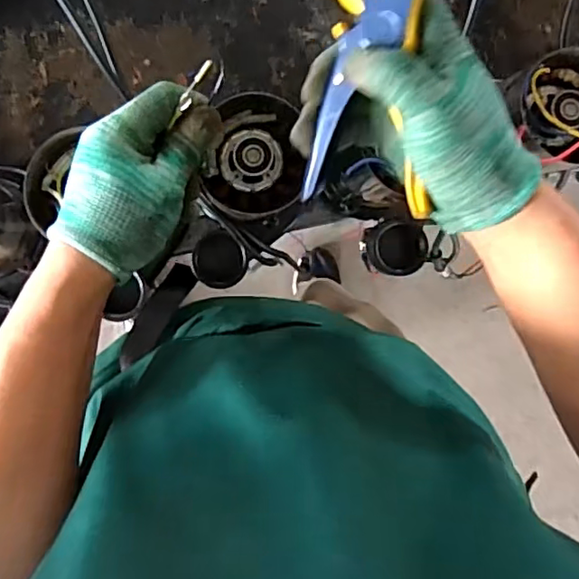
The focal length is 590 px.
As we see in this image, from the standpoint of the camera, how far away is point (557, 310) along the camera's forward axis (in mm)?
342

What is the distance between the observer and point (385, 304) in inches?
53.56

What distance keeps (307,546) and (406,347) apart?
251 millimetres

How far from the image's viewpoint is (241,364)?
0.373m

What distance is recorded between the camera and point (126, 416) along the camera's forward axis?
368 millimetres

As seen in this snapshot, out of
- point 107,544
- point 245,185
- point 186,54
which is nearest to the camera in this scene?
point 107,544

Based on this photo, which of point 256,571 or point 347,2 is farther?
point 347,2

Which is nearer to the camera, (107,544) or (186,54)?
(107,544)

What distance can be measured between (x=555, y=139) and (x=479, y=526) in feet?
1.113

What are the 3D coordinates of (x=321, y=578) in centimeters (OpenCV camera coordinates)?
(1.0, 10.0, 22.8)

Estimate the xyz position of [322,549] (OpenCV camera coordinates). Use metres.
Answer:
(0.011, 0.095, 0.238)

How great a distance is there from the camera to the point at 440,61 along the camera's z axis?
30.9cm

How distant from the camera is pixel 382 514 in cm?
26.2

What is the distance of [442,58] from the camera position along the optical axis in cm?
30.9

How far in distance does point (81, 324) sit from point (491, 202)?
0.243 m

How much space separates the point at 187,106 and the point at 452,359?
1105 mm

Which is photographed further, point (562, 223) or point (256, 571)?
point (562, 223)

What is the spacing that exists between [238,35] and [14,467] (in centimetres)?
44.5

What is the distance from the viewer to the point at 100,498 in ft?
1.000

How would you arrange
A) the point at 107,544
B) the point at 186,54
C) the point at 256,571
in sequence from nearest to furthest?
the point at 256,571, the point at 107,544, the point at 186,54

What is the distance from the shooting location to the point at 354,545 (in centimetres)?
24.0

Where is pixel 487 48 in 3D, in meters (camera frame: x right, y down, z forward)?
(0.208, -0.256, 0.601)

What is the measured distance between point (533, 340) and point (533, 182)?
0.102 metres
